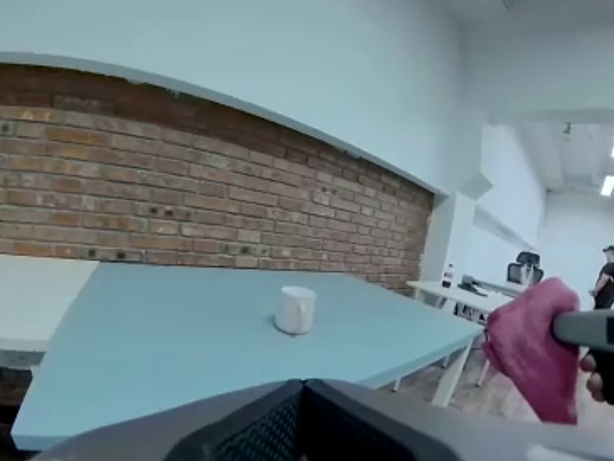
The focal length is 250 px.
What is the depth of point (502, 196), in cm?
214.2
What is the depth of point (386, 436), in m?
0.063
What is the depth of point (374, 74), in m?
1.064
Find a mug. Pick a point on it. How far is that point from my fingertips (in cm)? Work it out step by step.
Where the fingertips would meet: pixel (309, 367), depth ≈ 11.0 cm
Mug: pixel (296, 312), depth ≈ 50.7 cm
Forward = object depth − fingertip depth = 50.7 − 11.0 = 39.7 cm
Right of the fingertips ≈ 0.2 cm
Down from the fingertips ≈ 7.2 cm
Distance = √(forward² + right² + down²) = √(39.7² + 0.2² + 7.2²) = 40.3 cm
